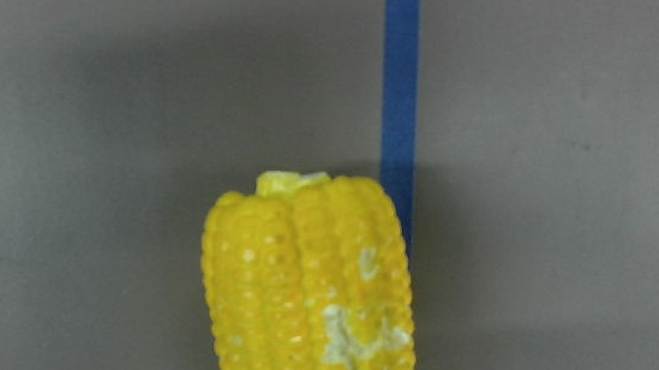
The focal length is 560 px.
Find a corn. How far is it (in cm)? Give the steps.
Position in the image: (305, 266)
Edge pixels: (216, 350), (412, 342)
Size in pixels = √((412 - 216)² + (350 - 342)²) = 196 px
Real size ≈ 4.8 cm
Distance = focal length × real size / size in pixels = 560 × 4.8 / 196 = 13.7 cm
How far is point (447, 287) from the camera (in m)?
0.17
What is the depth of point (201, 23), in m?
0.16
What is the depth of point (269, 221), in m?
0.13
